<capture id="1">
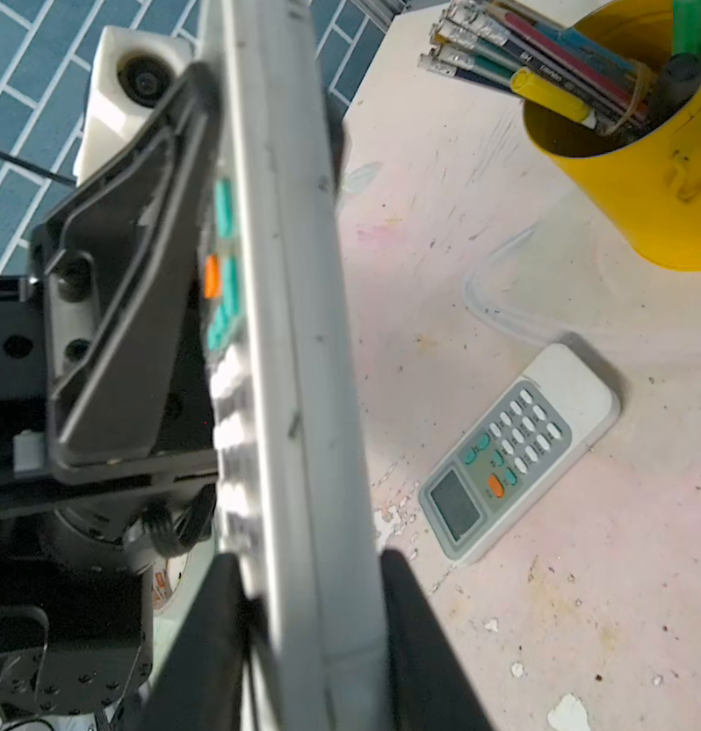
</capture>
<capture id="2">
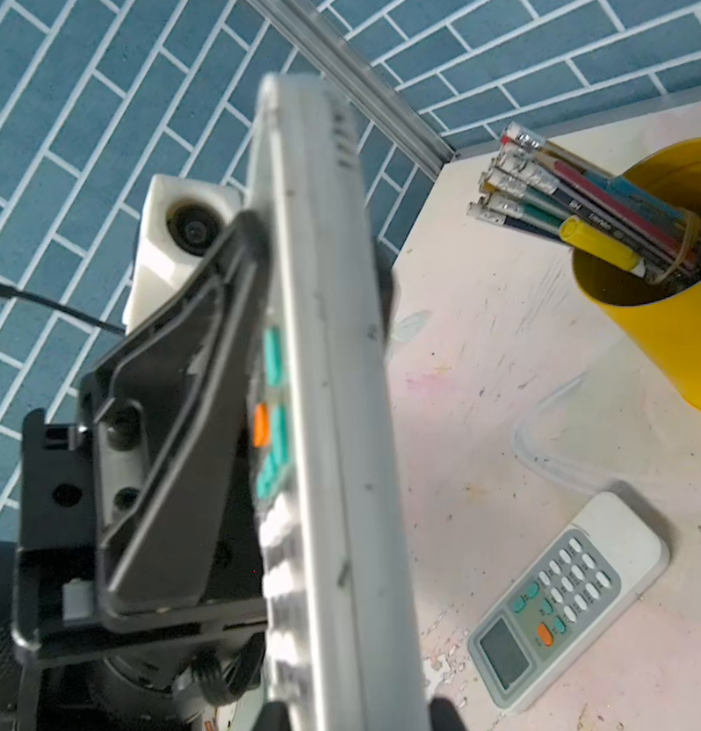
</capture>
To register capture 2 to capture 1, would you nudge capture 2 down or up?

Up.

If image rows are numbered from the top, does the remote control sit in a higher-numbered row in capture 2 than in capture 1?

Yes.

